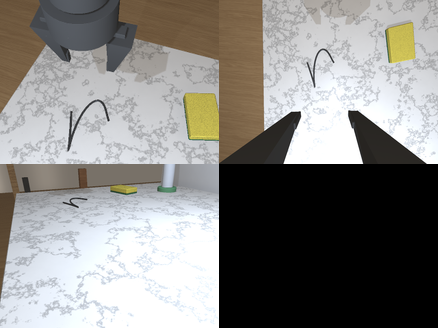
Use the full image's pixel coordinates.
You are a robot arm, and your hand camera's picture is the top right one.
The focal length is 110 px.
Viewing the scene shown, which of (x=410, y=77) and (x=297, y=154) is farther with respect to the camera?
(x=297, y=154)

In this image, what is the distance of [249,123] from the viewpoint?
4.218ft

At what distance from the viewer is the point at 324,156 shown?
0.480 meters

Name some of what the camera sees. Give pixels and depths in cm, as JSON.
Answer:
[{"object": "sponge", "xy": [400, 43], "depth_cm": 34.3}]

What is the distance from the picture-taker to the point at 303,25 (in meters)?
0.378

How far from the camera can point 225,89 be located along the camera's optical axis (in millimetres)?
1221

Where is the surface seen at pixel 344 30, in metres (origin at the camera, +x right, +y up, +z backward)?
(0.056, 0.175, -0.372)

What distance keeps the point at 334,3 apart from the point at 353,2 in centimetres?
6.1

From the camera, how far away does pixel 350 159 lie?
47.3 cm

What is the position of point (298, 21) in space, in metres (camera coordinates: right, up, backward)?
(-0.106, 0.210, -0.377)

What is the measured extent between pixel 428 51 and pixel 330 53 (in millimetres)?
330

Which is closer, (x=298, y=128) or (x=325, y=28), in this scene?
(x=325, y=28)

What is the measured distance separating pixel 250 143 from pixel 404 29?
43.5 centimetres

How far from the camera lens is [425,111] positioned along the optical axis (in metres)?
0.406

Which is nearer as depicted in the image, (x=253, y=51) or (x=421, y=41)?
(x=421, y=41)

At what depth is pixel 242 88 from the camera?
1.203 metres

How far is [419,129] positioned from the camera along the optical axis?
0.422 metres

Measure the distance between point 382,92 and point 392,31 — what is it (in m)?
0.205
